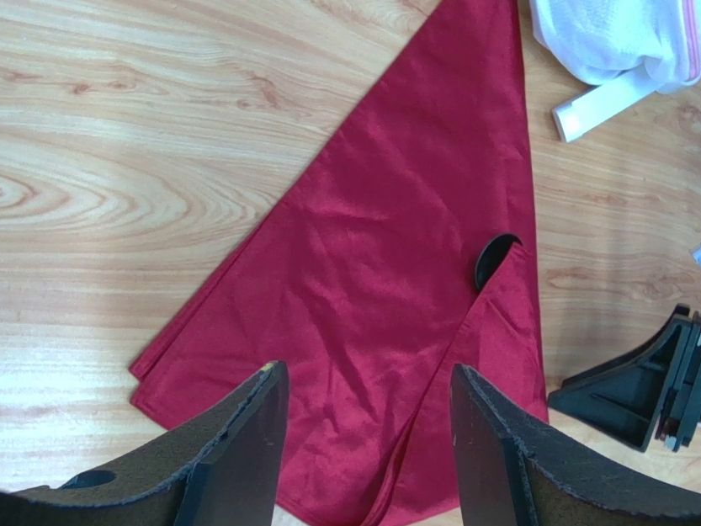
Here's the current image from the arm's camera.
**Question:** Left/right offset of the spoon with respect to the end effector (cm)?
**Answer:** right: 10.2 cm

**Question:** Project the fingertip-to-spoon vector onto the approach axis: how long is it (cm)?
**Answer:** ~23.9 cm

